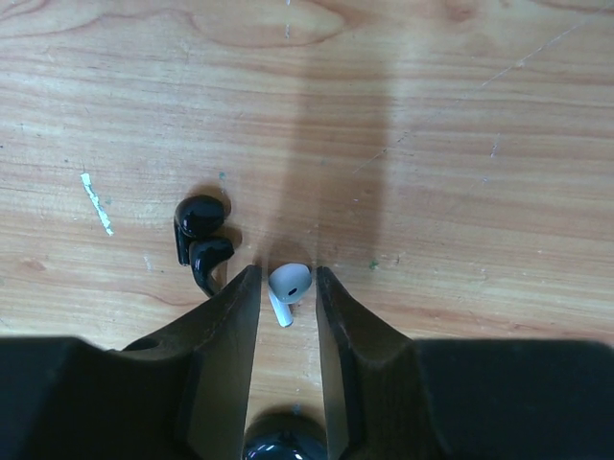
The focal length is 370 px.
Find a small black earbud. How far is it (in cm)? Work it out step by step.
Location: (199, 215)
Edges: (176, 212), (206, 237)
Size in pixels = sqrt((206 - 176)**2 + (237 - 212)**2) = 39 px
Actual size ~ 1.4 cm
Depth = focal length * actual size / size in pixels = 370 * 1.4 / 39 = 13.3 cm
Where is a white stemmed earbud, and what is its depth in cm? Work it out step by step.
Location: (291, 280)
Edges: (268, 283), (299, 298)
Size in pixels = sqrt((299 - 268)**2 + (298 - 283)**2) = 34 px
Actual size ~ 1.4 cm
Depth = focal length * actual size / size in pixels = 370 * 1.4 / 34 = 15.2 cm
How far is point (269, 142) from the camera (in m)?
0.124
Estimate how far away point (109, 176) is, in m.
0.134
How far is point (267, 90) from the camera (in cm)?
11.6
